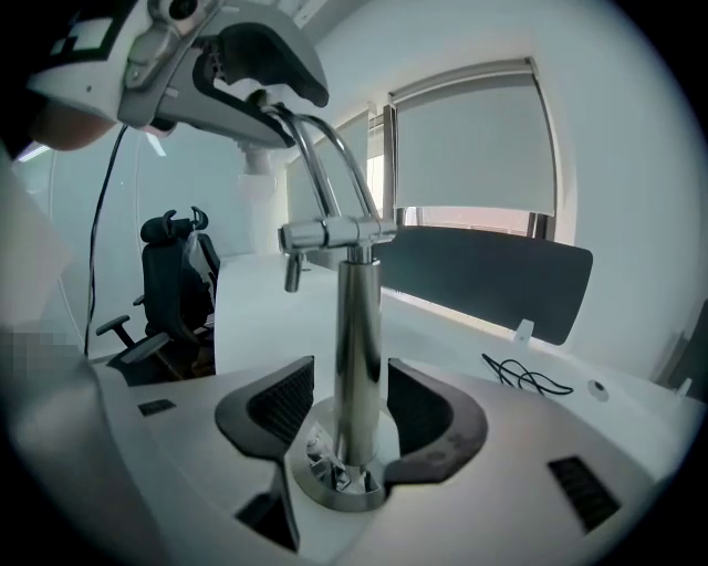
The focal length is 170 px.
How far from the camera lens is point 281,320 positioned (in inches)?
17.36

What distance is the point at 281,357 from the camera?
11.86 inches

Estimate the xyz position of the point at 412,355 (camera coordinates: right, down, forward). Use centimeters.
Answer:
(12.2, 15.8, 32.3)

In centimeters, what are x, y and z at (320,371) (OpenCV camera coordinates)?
(-6.1, 16.6, 27.5)

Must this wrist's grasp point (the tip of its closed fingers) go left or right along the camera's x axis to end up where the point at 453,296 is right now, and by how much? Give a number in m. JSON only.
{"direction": "right", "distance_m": 0.307}

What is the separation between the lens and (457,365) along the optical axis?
0.936 ft

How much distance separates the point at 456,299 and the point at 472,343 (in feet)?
0.48

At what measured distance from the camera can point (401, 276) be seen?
0.60 metres

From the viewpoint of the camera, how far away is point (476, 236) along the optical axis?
1.235 feet

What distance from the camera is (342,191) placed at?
1.01m

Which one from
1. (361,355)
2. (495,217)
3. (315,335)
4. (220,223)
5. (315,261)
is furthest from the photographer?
(220,223)

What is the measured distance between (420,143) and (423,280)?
672 mm

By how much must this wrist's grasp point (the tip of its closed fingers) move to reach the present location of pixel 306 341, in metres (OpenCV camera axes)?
(-0.100, 0.086, 0.254)

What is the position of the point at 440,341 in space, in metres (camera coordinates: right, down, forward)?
(0.211, 0.149, 0.366)

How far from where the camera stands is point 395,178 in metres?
0.79

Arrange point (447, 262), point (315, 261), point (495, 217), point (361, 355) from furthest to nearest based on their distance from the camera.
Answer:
point (315, 261) → point (495, 217) → point (447, 262) → point (361, 355)

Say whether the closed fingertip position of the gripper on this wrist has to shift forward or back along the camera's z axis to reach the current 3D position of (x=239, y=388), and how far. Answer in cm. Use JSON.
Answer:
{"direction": "back", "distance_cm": 5.2}

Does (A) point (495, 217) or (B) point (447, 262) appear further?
(A) point (495, 217)

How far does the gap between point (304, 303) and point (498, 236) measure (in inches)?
23.64

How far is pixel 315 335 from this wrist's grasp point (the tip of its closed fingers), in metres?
0.30

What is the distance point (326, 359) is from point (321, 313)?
19.2cm

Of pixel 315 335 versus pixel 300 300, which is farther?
pixel 300 300

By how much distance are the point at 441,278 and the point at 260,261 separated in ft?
4.25

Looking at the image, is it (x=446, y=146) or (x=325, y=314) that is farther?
(x=446, y=146)

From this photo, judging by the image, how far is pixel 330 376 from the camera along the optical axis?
268 mm

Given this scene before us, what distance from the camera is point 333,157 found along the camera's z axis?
1009mm

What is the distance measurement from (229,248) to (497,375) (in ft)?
6.94
